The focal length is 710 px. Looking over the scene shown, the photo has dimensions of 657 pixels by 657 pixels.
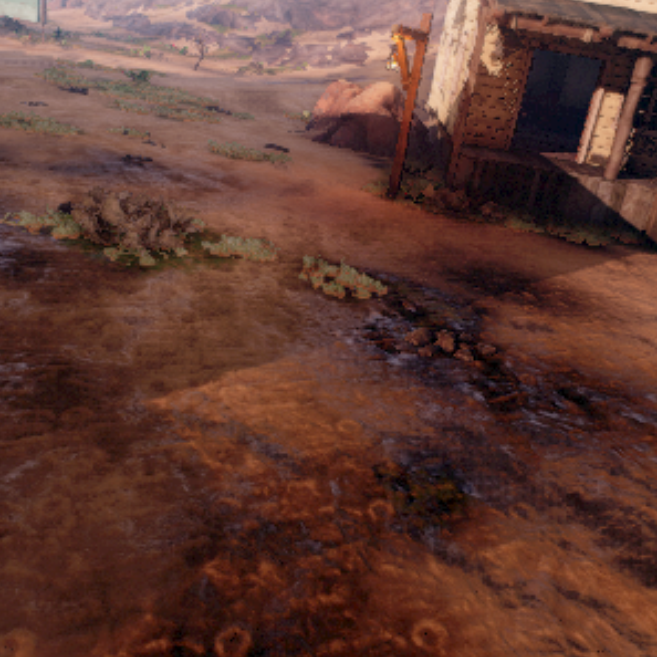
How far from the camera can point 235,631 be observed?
3516 millimetres

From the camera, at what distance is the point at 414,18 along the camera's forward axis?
139ft

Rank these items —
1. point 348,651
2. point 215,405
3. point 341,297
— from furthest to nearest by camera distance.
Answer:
1. point 341,297
2. point 215,405
3. point 348,651

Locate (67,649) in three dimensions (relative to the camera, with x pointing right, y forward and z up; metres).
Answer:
(-1.17, 3.30, -1.43)

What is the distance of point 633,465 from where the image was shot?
561cm

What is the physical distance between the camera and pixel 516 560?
14.2ft

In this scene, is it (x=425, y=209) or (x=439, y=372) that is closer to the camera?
(x=439, y=372)

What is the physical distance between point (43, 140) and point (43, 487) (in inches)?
421

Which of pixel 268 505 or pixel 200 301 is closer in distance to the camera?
pixel 268 505

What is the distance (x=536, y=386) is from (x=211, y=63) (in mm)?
38029

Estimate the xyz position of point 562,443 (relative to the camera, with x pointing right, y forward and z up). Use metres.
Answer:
(1.89, 5.72, -0.91)

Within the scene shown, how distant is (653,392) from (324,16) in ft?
158

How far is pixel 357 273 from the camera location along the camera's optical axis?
859cm

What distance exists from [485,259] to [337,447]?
6.20 metres

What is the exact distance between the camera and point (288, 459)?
194 inches

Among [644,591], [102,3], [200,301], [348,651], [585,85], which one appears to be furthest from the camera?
[102,3]

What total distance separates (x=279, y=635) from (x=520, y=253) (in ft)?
29.0

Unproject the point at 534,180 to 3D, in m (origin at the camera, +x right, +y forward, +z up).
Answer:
(4.08, 13.79, 2.97)

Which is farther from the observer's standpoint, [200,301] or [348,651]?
[200,301]

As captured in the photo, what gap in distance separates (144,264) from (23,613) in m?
4.85

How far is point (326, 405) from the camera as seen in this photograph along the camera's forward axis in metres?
5.71

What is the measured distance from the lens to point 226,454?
16.0 feet

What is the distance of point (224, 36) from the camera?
46.0 m
